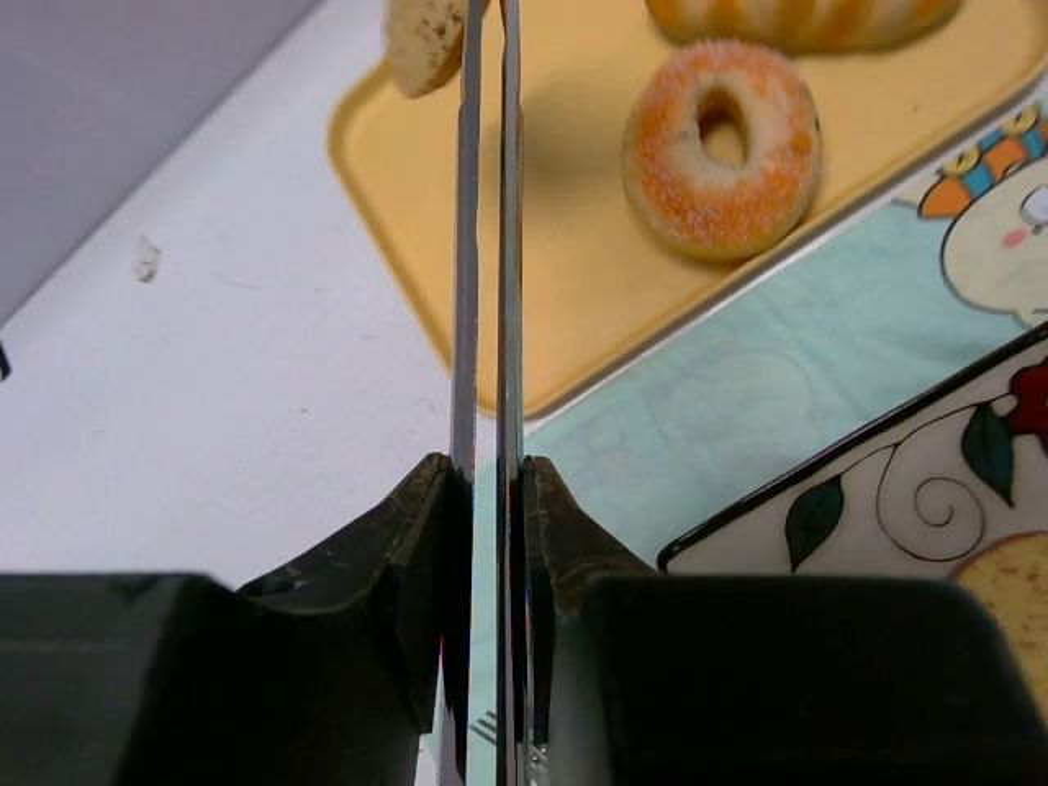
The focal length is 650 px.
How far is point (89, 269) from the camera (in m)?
0.459
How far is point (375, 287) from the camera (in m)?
0.372
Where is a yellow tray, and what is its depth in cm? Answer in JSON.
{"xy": [606, 290], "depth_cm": 32.2}
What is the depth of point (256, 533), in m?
0.392
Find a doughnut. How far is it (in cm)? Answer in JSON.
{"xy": [718, 212], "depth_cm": 27.2}
